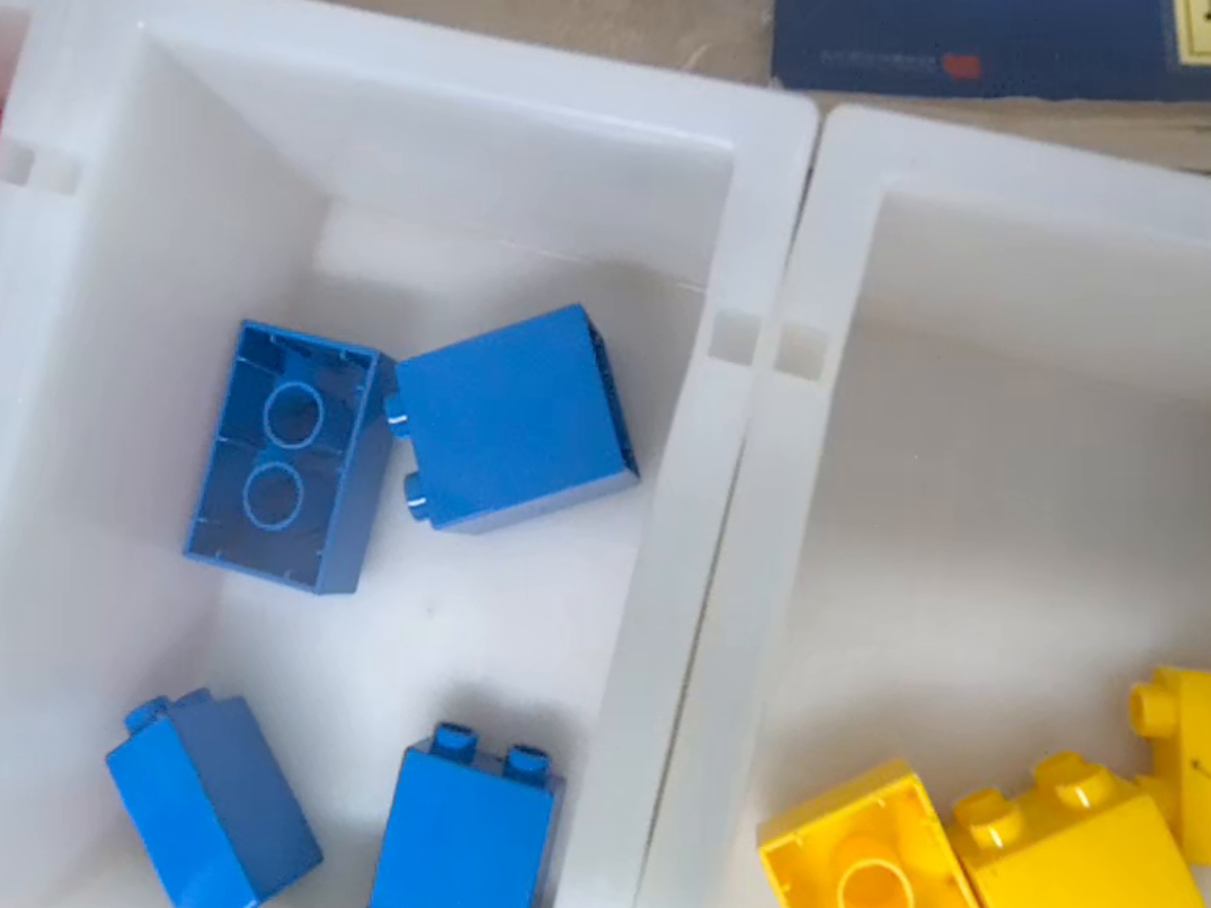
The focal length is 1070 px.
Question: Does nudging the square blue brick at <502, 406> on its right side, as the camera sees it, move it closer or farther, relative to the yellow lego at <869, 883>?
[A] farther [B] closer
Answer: A

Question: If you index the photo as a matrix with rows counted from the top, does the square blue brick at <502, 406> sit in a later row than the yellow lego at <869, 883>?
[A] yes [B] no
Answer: B

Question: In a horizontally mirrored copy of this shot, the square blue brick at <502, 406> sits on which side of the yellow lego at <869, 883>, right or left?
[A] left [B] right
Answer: B

